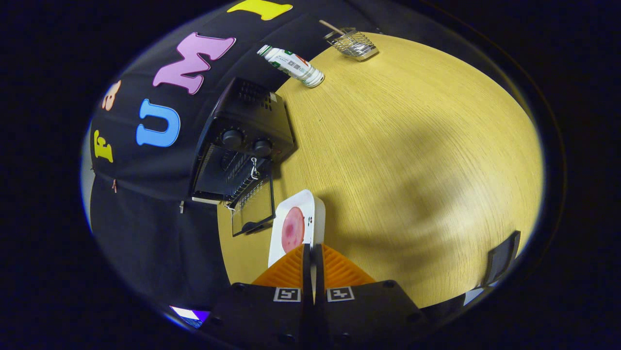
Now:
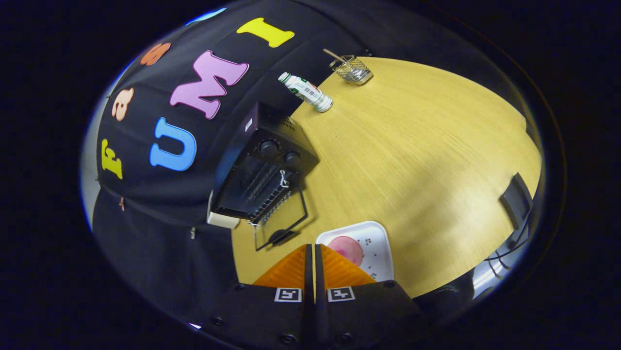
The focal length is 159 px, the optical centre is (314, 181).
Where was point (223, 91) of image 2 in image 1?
[206, 66]
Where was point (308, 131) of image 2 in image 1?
[292, 109]
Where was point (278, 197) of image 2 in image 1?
[251, 185]
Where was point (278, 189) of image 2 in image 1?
[249, 179]
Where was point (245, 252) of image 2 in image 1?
[227, 230]
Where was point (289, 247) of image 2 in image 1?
[262, 235]
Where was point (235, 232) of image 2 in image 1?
[219, 210]
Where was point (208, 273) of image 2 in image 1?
[196, 249]
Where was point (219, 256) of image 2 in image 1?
[206, 231]
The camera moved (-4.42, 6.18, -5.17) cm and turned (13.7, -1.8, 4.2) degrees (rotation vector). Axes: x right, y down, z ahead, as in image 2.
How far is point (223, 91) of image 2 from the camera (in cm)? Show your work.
Same point in image 1: (206, 66)
Lens distortion: too large to triangulate
Estimated depth ≈ 53.7 cm
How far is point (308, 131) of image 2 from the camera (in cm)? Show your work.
Same point in image 1: (292, 109)
Lens distortion: too large to triangulate
Estimated depth ≈ 50.0 cm
